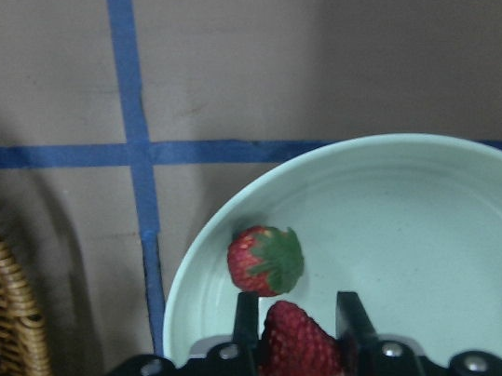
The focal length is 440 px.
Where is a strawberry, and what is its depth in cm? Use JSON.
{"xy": [265, 260], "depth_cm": 17.1}
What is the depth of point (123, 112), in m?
0.182
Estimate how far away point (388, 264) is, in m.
0.200
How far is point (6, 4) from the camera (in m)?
0.168
